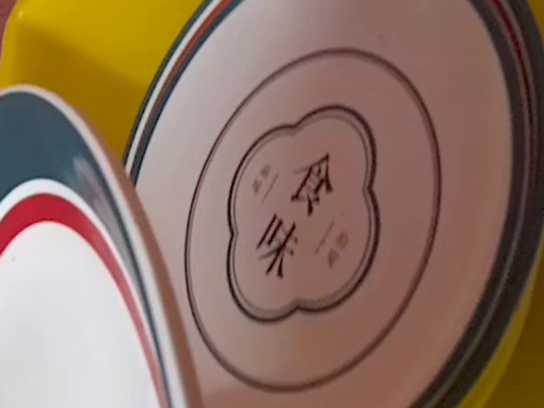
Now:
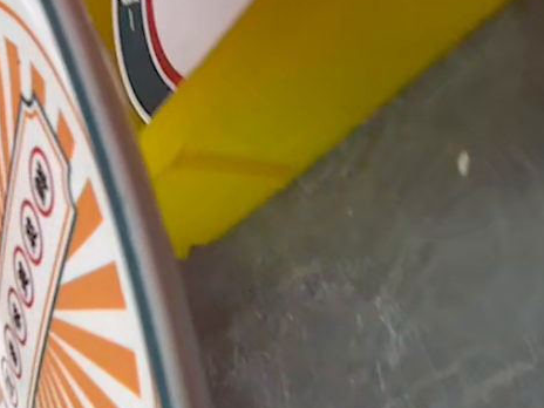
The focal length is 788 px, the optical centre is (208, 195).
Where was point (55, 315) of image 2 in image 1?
out of view
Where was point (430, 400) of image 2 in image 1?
out of view
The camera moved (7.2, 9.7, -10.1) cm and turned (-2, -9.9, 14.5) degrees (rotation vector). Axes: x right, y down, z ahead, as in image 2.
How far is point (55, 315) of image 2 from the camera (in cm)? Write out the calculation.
Match in image 1: out of view, so can't triangulate
Depth by eye ≈ 15.2 cm
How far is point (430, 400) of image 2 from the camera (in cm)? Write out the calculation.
Match in image 1: out of view, so can't triangulate
Depth by eye ≈ 31.1 cm
